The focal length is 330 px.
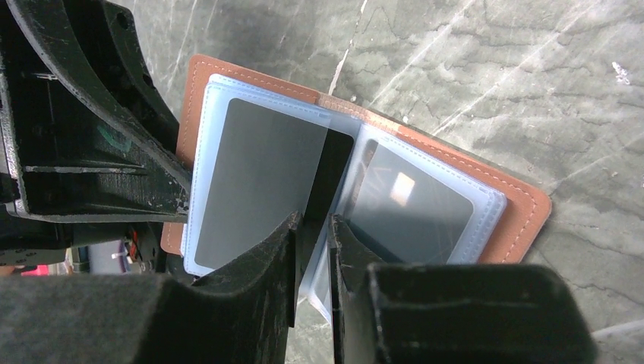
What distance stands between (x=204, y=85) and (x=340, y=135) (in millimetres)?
62

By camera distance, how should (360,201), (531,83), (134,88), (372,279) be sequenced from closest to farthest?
(372,279), (531,83), (360,201), (134,88)

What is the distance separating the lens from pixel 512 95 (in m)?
0.102

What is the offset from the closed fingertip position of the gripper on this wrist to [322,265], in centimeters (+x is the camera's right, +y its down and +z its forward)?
(0.3, 2.0, 0.2)

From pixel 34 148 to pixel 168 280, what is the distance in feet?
0.488

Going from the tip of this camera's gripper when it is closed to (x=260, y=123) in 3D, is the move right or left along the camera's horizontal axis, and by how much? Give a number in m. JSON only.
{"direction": "left", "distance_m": 0.023}

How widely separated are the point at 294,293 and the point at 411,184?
0.201ft

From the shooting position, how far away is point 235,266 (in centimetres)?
8.9

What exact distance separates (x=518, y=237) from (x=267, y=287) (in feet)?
0.256

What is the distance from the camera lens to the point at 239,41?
211 millimetres

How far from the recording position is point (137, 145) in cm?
14.5

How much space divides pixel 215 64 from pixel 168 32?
197 millimetres

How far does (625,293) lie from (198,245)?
0.510 ft

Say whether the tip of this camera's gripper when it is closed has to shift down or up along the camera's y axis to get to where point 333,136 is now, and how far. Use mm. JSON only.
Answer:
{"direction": "up", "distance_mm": 37}

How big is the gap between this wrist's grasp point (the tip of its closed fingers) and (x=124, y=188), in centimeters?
9.1

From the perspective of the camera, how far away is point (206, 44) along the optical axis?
0.799ft

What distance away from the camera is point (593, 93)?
0.290 feet

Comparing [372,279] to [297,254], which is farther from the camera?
[297,254]

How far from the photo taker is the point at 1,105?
0.127m

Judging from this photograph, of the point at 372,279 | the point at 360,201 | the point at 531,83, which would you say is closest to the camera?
the point at 372,279

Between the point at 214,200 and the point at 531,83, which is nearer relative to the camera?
the point at 531,83

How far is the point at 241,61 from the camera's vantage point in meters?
0.211

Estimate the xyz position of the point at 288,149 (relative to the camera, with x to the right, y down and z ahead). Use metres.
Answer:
(-0.017, -0.013, 0.141)

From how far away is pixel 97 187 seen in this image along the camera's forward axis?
0.154 meters

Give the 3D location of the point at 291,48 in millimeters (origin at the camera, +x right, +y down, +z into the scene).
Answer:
(-20, -70, 176)

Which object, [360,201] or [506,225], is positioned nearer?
[506,225]

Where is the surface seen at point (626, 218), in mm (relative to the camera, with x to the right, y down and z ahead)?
(79, 10, 86)
